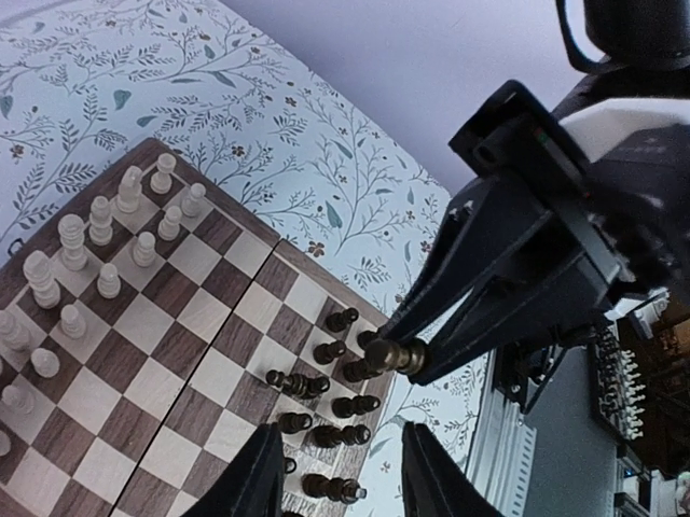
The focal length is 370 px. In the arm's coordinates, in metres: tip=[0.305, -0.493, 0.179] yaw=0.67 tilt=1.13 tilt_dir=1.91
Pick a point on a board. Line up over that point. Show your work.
Board: at (156, 397)
Going straight down, the gripper lands at: (210, 446)
Error right in the image ≈ -0.037 m
Error up in the image ≈ 0.024 m
Image right, in the arm's axes = (cos(yaw), sin(yaw)) = (cos(0.67), sin(0.67)) = (0.784, 0.621)
Image up, in the arm's axes = (-sin(yaw), cos(yaw)) = (-0.621, 0.784)
Move = error right × image right + error up × image up = -0.037 × (0.784, 0.621) + 0.024 × (-0.621, 0.784) = (-0.044, -0.004) m
New position = tip + move = (0.305, -0.493) + (-0.044, -0.004) = (0.261, -0.497) m
Distance to move = √((-0.044)² + (-0.004)²) = 0.044 m
Lined up to begin with (within 0.02 m)? 0.044 ≥ 0.02, so no
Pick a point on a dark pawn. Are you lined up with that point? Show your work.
Dark pawn: at (336, 322)
Going straight down, the gripper lands at: (210, 446)
Error right in the image ≈ 0.084 m
Error up in the image ≈ 0.101 m
Image right, in the arm's axes = (cos(yaw), sin(yaw)) = (cos(0.67), sin(0.67)) = (0.784, 0.621)
Image up, in the arm's axes = (-sin(yaw), cos(yaw)) = (-0.621, 0.784)
Move = error right × image right + error up × image up = 0.084 × (0.784, 0.621) + 0.101 × (-0.621, 0.784) = (0.003, 0.131) m
New position = tip + move = (0.305, -0.493) + (0.003, 0.131) = (0.308, -0.362) m
Distance to move = √(0.003² + 0.131²) = 0.131 m
Lined up (within 0.02 m)? 0.131 ≥ 0.02, so no
